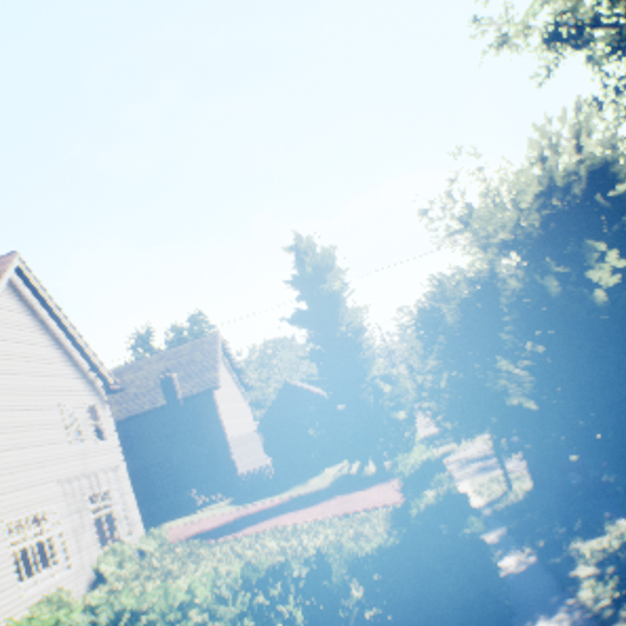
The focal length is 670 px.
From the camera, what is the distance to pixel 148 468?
4478cm

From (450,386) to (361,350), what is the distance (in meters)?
23.0

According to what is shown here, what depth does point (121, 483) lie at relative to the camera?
25.9 m

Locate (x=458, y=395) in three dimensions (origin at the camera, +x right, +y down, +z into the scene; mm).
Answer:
(3213, 1828, 14868)

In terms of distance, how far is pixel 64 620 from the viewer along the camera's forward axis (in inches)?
483

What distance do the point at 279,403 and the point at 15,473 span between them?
85.1 feet

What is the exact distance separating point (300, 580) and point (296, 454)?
31.9m

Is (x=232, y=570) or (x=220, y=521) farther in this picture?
(x=220, y=521)

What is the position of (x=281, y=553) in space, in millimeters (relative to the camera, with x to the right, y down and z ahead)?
(-972, 7451, 20869)

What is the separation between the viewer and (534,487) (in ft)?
65.5

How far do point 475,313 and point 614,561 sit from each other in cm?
532

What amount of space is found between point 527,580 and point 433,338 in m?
10.6

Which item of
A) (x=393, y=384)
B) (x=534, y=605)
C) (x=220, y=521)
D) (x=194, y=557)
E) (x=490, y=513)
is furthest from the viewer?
(x=393, y=384)

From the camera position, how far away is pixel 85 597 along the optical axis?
63.8ft

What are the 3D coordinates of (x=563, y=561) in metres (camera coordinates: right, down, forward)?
(4.80, 4.77, 12.89)

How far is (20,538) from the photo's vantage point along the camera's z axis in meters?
18.7

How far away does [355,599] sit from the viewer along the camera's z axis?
12.7 meters

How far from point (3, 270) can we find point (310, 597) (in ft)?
50.6

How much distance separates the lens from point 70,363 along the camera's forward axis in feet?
82.8

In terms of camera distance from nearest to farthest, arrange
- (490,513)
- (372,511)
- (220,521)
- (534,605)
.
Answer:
(534,605), (490,513), (372,511), (220,521)

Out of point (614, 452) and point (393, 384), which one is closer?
point (614, 452)

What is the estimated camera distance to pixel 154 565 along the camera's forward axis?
69.8 ft
